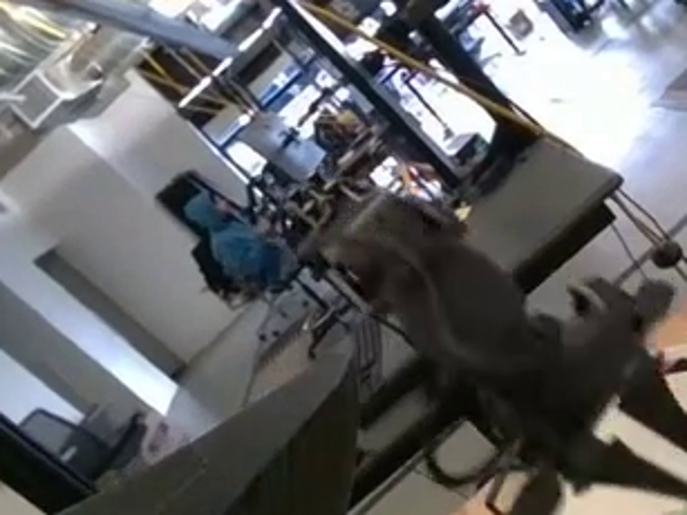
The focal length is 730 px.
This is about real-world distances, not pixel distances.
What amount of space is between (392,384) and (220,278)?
430.8cm

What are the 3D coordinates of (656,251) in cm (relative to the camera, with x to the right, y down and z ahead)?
(66.7, -1.2, 146.1)

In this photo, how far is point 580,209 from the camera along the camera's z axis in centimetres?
100.4

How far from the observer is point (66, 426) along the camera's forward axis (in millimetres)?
5157

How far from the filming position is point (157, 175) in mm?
5530

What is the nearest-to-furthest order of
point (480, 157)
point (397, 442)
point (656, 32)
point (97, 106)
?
point (397, 442), point (480, 157), point (656, 32), point (97, 106)

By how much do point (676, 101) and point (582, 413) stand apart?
12.625ft

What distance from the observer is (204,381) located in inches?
217.82

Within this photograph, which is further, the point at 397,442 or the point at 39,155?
the point at 39,155

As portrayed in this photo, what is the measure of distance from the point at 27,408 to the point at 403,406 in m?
4.625

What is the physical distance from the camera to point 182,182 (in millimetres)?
5363

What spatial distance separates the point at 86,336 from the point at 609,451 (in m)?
5.523

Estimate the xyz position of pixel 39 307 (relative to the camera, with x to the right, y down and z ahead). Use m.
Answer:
(-2.072, 0.351, 5.460)

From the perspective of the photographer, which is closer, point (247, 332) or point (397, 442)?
point (397, 442)

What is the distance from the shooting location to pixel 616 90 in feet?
15.055

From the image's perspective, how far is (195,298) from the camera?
5676 millimetres

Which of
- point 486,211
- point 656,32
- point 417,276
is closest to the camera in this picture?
point 417,276

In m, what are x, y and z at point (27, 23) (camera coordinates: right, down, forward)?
(-1.692, -1.280, 4.298)

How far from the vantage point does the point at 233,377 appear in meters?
5.406

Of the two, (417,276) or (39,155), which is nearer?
(417,276)

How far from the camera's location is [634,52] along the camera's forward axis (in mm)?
4834

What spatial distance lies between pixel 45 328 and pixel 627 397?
545.5cm

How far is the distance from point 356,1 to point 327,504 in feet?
16.826
